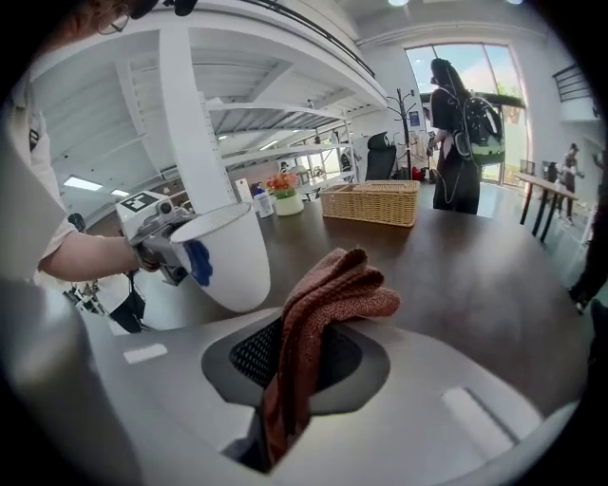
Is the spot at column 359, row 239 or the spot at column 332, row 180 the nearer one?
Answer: the spot at column 359, row 239
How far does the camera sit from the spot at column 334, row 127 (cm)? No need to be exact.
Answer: 376 cm
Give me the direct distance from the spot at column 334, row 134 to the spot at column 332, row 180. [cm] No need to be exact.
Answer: 68 cm
